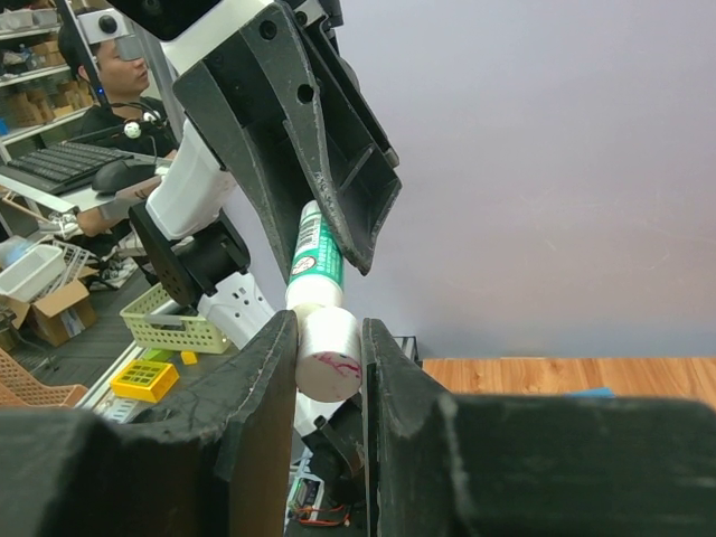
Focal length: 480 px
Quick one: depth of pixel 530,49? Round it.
59 centimetres.
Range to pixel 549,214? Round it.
69 centimetres.
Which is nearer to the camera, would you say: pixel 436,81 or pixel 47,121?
Pixel 436,81.
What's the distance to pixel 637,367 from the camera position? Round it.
71 centimetres.
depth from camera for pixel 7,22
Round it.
371 centimetres.
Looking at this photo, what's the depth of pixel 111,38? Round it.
65 centimetres.
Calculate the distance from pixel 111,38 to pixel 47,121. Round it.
413 centimetres.
